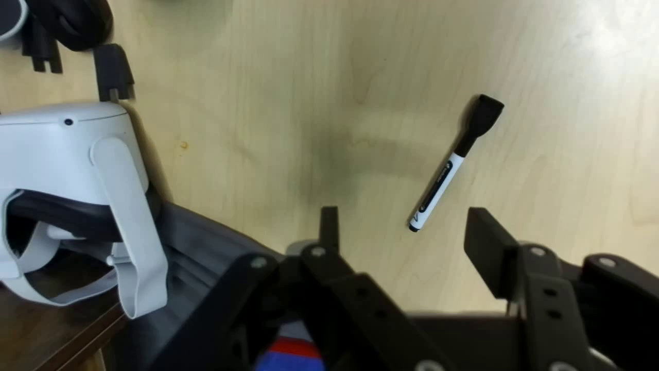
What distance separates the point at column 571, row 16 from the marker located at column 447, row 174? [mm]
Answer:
139 mm.
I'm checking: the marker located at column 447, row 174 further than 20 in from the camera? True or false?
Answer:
False.
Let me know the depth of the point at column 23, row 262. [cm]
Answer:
32.4 cm.
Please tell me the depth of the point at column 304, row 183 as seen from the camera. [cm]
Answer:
35.6 cm.
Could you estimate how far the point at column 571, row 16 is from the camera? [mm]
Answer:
263 mm.
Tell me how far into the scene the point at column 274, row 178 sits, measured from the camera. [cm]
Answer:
36.2 cm.
